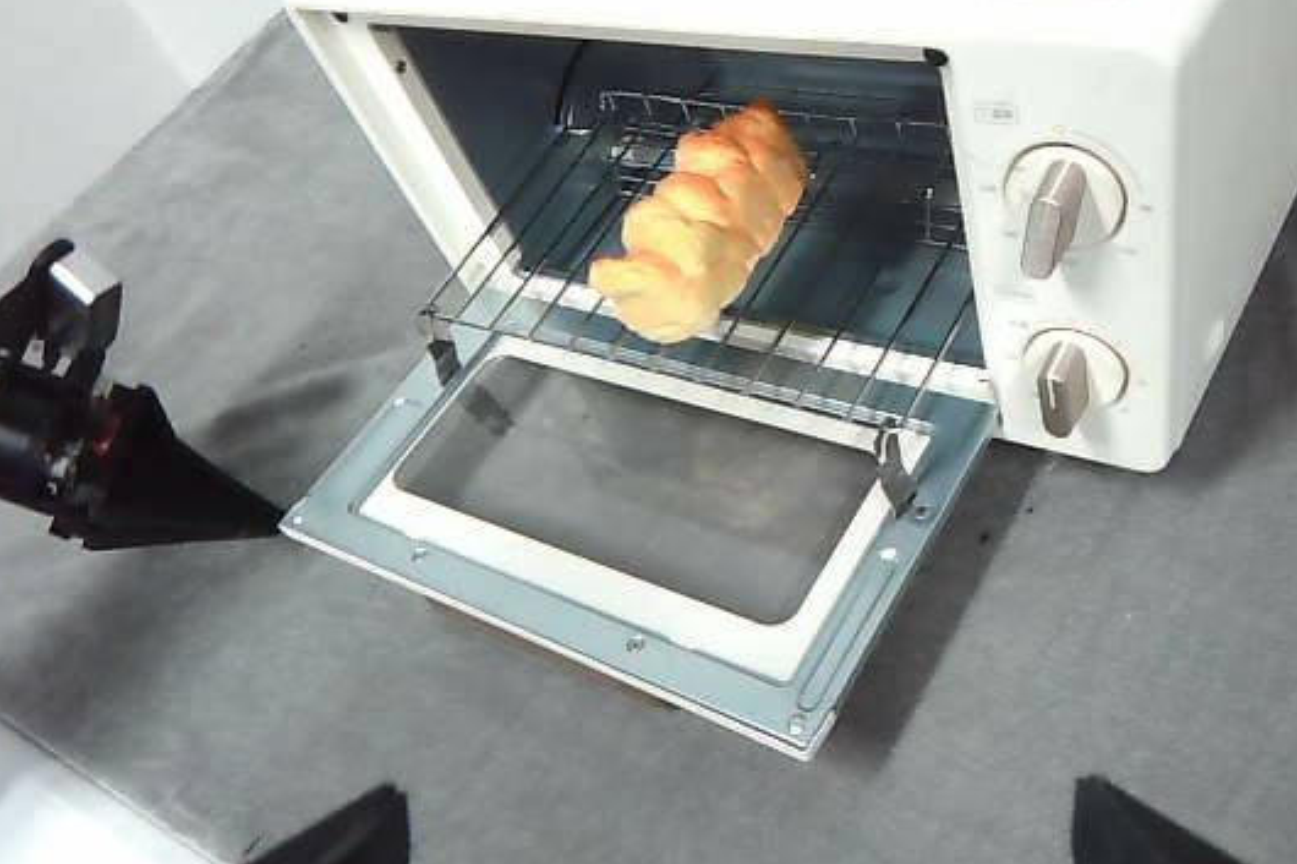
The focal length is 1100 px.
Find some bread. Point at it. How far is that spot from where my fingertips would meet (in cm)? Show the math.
Where the fingertips would meet: pixel (748, 817), depth ≈ 12.3 cm
Bread: pixel (698, 219), depth ≈ 42.6 cm
Forward = object depth − fingertip depth = 42.6 − 12.3 = 30.3 cm
Right of the fingertips ≈ -1.7 cm
Down from the fingertips ≈ -15.8 cm
Straight-line distance = √(forward² + right² + down²) = √(30.3² + (-1.7)² + (-15.8)²) = 34.2 cm
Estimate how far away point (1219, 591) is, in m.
0.414
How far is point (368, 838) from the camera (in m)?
0.109
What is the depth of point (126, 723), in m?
0.523
